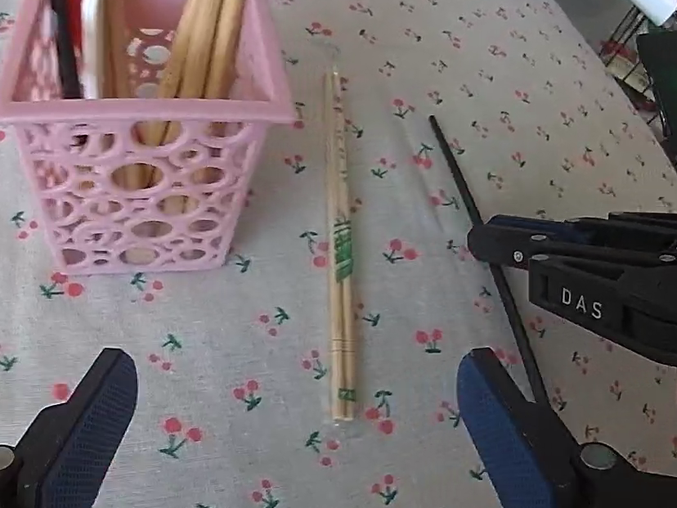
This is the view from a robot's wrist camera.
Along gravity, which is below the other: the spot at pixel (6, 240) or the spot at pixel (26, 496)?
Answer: It's the spot at pixel (6, 240).
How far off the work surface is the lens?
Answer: It's 18.9 centimetres up.
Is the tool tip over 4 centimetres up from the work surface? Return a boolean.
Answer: True
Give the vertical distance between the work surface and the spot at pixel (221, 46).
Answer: Its height is 8.1 centimetres.
